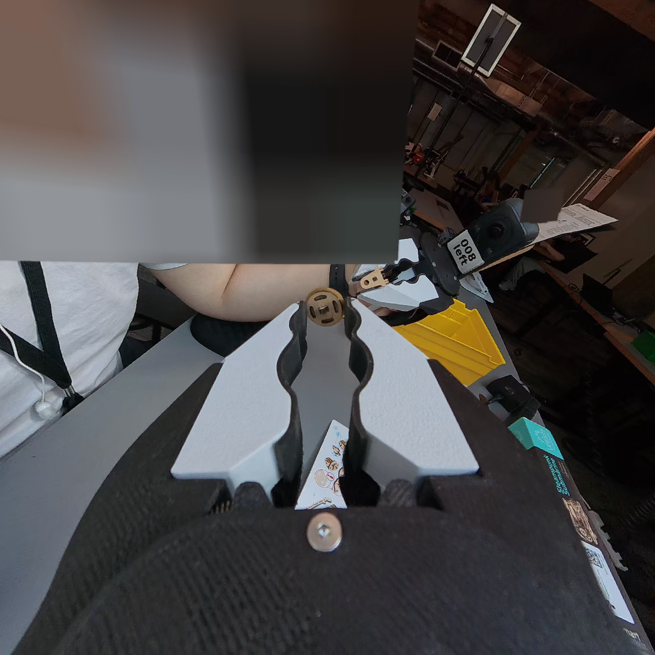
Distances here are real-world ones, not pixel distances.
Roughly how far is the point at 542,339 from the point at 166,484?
4.245 meters

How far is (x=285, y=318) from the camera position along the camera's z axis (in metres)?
0.117

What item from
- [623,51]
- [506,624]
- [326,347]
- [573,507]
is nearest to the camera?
[506,624]

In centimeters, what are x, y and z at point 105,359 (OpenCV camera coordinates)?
(-28.6, 4.2, 37.8)

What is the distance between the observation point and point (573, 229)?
101.3 centimetres

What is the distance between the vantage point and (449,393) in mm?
82

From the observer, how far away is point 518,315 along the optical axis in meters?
3.789

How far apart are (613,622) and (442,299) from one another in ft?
0.864

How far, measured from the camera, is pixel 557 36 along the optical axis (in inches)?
137.81

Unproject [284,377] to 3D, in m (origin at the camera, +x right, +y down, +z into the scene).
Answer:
(-0.014, 0.017, 0.098)

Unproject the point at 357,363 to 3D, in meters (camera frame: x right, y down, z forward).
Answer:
(0.011, 0.013, 0.106)

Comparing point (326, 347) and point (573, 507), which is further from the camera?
point (326, 347)

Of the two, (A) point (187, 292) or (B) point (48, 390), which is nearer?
(B) point (48, 390)

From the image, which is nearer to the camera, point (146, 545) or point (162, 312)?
point (146, 545)

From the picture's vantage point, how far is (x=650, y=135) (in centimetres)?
362.9

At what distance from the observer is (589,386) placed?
2067 mm

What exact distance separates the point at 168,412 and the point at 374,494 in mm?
342

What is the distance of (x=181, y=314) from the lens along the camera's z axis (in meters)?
0.619

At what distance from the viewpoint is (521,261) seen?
3886 mm

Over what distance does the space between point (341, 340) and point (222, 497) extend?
1.758ft

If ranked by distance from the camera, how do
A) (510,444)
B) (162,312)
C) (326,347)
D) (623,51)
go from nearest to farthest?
(510,444), (326,347), (162,312), (623,51)

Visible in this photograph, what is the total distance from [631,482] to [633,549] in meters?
0.533

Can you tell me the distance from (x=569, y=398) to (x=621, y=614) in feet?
8.734
